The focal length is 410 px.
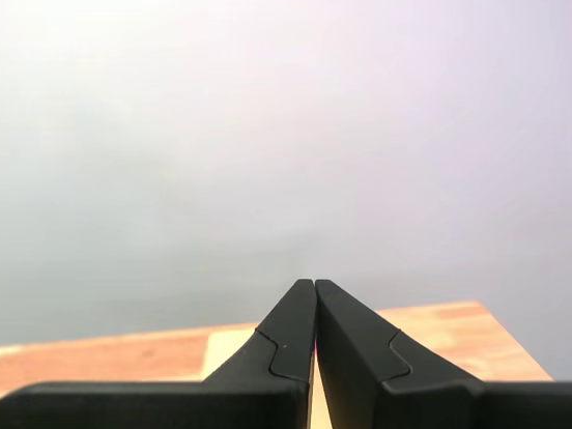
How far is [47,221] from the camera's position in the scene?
103.9 centimetres

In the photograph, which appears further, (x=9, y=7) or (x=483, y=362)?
(x=9, y=7)

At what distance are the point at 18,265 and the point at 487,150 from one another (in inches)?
49.09

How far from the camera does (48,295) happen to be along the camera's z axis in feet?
3.64

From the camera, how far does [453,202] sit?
1042 millimetres

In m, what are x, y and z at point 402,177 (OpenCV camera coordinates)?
(0.289, -0.091, 1.021)

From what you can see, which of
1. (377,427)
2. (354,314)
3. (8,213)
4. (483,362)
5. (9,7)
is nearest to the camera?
(377,427)

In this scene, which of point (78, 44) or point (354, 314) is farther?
point (78, 44)

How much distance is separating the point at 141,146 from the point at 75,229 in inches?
11.44

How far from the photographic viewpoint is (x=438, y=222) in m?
1.06

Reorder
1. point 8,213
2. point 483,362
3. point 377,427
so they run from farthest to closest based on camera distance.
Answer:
point 8,213 > point 483,362 > point 377,427

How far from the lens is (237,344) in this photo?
50.7cm

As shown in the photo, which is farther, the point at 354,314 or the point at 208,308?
the point at 208,308

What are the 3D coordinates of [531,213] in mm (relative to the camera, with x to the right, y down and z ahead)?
(630, -1, 1052)

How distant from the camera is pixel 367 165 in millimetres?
1010

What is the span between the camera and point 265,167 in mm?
1007

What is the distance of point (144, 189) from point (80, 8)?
0.42 metres

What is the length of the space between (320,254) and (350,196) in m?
0.17

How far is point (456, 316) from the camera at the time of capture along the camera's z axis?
51.9cm

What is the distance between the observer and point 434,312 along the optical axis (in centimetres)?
53.1

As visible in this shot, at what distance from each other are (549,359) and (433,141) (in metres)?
0.76

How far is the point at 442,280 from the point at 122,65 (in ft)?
3.17

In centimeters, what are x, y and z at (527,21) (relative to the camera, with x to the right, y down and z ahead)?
(53.5, -42.8, 91.2)
